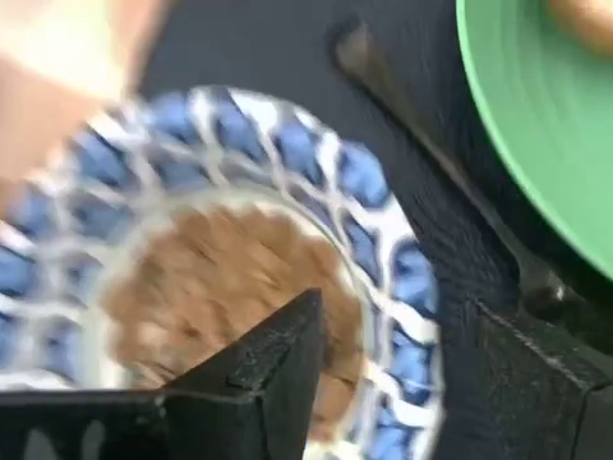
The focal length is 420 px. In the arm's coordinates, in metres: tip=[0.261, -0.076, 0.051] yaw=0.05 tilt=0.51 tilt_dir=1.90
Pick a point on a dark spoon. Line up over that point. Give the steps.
Dark spoon: at (539, 283)
Where the gripper would land: (397, 304)
Gap right in the image: about 0.050 m
Gap up in the image: about 0.006 m
Image right, in the arm's axes = (cos(yaw), sin(yaw)) = (cos(0.05), sin(0.05)) = (0.999, 0.050)
Image up, in the arm's axes = (-sin(yaw), cos(yaw)) = (-0.050, 0.999)
Move = gap right * image right + gap up * image up = 0.050 * (0.999, 0.050) + 0.006 * (-0.050, 0.999) = (0.050, 0.008) m
Target = tip + move = (0.261, -0.076) + (0.050, 0.008) = (0.311, -0.068) m
Distance to move = sqrt(0.050^2 + 0.008^2) = 0.051 m
Lined up already (within 0.02 m)? 0.051 >= 0.02, so no
